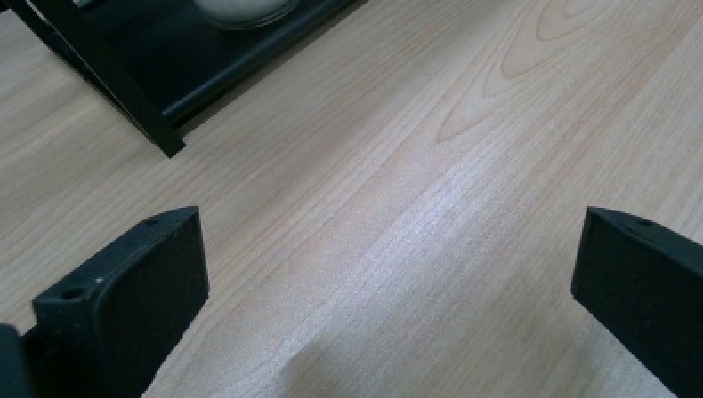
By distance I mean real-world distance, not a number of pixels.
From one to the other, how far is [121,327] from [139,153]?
0.148 meters

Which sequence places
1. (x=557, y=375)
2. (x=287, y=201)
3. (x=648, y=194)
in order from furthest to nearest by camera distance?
(x=287, y=201), (x=648, y=194), (x=557, y=375)

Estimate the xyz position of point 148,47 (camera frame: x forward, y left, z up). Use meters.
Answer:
(0.228, 0.121, 0.091)

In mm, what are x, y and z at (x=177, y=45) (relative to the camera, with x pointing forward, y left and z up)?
(221, 101, 89)

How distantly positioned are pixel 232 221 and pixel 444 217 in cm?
8.0

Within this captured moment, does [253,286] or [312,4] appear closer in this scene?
[253,286]

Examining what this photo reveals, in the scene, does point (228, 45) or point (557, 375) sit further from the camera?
point (228, 45)

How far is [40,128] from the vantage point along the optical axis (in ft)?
0.731

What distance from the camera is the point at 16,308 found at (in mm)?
147

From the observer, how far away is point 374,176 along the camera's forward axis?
14.8 cm

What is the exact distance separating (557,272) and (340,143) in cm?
9.4

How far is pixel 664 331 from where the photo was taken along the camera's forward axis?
67 mm

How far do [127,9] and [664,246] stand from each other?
32.6 centimetres

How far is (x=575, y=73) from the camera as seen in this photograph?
0.519 feet

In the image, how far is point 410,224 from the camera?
13.2 centimetres

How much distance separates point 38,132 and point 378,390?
240 mm

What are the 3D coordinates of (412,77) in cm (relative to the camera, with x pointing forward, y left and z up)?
(18.0, -2.8, 5.7)

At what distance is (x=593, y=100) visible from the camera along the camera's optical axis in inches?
5.81

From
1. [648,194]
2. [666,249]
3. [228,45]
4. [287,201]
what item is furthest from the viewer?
[228,45]

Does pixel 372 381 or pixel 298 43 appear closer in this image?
pixel 372 381

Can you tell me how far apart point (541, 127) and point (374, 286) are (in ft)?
0.288

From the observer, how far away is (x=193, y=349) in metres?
0.122

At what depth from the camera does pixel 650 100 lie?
14.2cm
